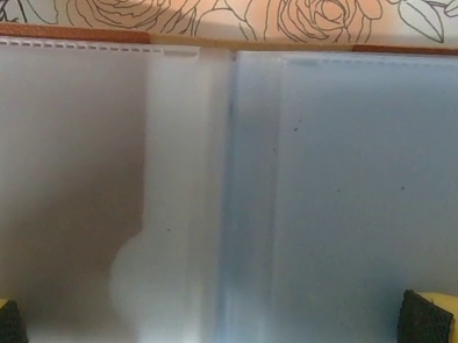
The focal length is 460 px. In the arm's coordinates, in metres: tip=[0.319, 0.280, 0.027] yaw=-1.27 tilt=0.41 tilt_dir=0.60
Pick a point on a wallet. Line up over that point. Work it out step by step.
Wallet: at (207, 220)
Spot straight below the gripper: (216, 303)
Error right in the picture ~ -0.001 m
Error up in the picture ~ 0.019 m
Picture right, in the arm's axes = (cos(yaw), sin(yaw)) = (cos(-1.27), sin(-1.27)) = (0.296, -0.955)
Picture up, in the arm's axes = (-sin(yaw), cos(yaw)) = (0.955, 0.296)
Move = error right * picture right + error up * picture up = -0.001 * (0.296, -0.955) + 0.019 * (0.955, 0.296) = (0.018, 0.007) m
Target = tip + move = (0.319, 0.280) + (0.018, 0.007) = (0.337, 0.287) m
Distance to move = sqrt(0.018**2 + 0.007**2) = 0.019 m
Lined up before the move (within 0.02 m)? 0.019 < 0.02, so yes
